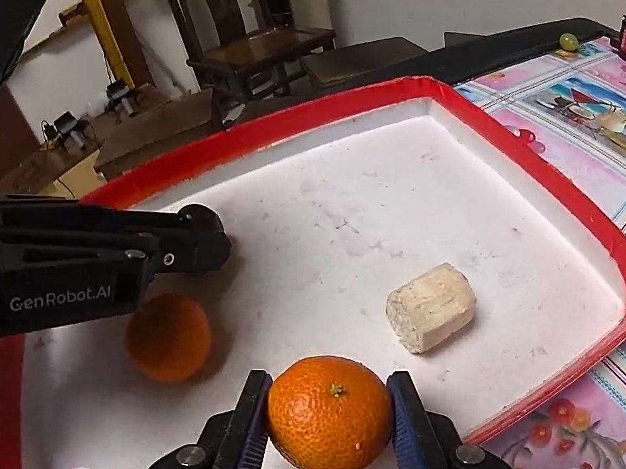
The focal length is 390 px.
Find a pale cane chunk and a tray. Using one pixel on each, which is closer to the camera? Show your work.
Pale cane chunk: pixel (434, 305), depth ≈ 13.9 cm
Tray: pixel (339, 196), depth ≈ 21.3 cm
Depths: 13.9 < 21.3
Closer to the camera: pale cane chunk
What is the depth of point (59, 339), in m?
0.18
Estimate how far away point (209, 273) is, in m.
0.19
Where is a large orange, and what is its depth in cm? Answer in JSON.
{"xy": [328, 407], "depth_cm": 9.8}
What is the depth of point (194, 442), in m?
0.14
